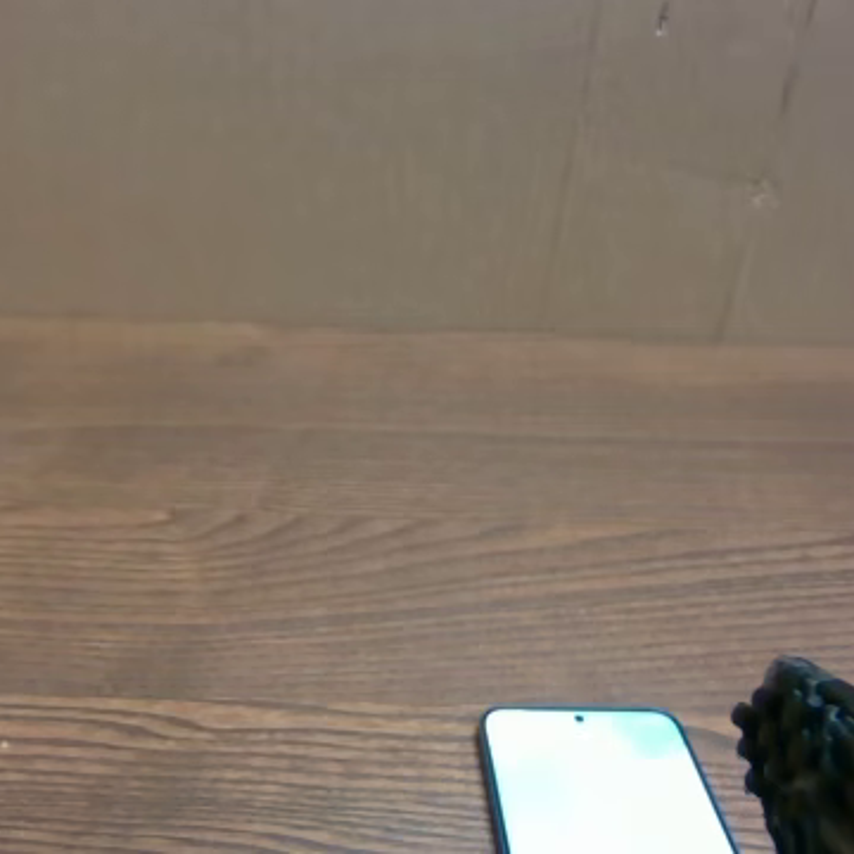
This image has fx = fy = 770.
**What planar nudge makes the fingers point straight at the phone @ column 594, row 772? Tell me briefly.**
That's 9.5cm to the right and 15.8cm down.

**What distance is the phone @ column 594, row 772 from the camera at? Tell me briefly.**
Roughly 27.4cm.

